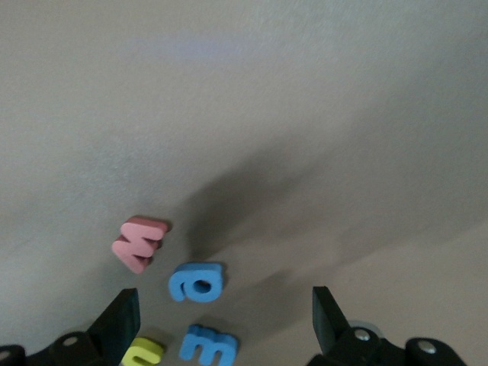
Q: How far do I need to slide sideways to line up with the blue letter near [197, 281]?
A: Left by 2.0 cm.
Q: If the end effector travels 1 cm straight along where it's pointed, does it stop short of the blue letter near [197, 281]?
(1) Yes
(2) No
A: (1)
